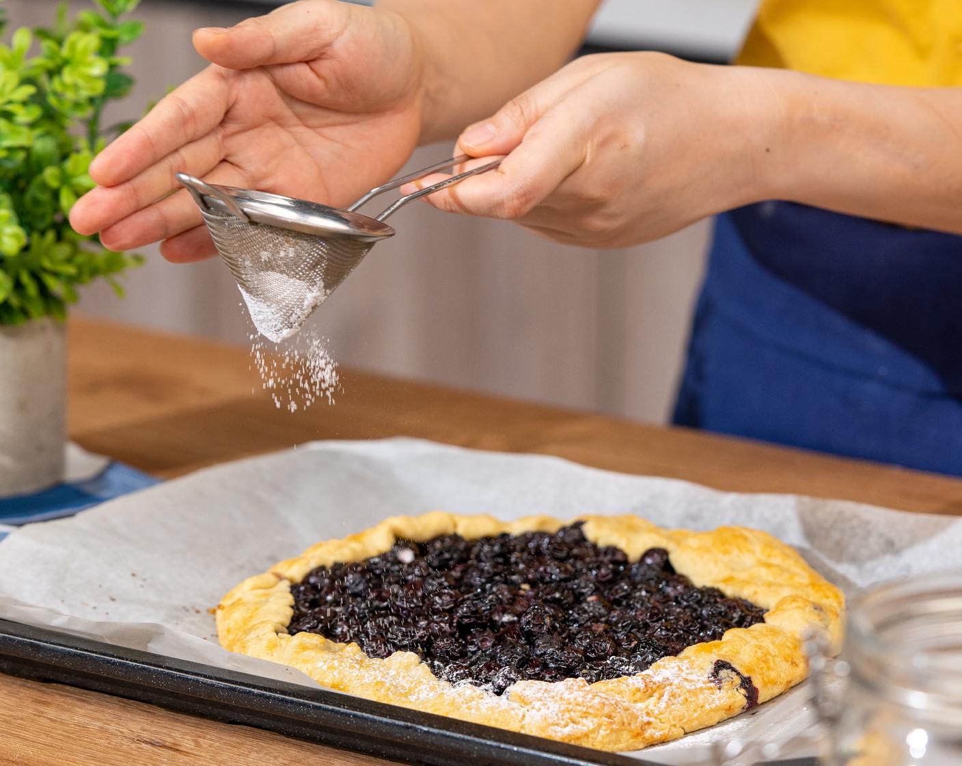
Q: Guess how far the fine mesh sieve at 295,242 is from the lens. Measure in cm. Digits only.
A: 59.1
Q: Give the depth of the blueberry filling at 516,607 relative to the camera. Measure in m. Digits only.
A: 0.634
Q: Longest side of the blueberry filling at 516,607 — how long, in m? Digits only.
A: 0.186
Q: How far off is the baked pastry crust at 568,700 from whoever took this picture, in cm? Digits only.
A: 57.4
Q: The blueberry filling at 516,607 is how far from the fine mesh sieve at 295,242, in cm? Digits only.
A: 16.6
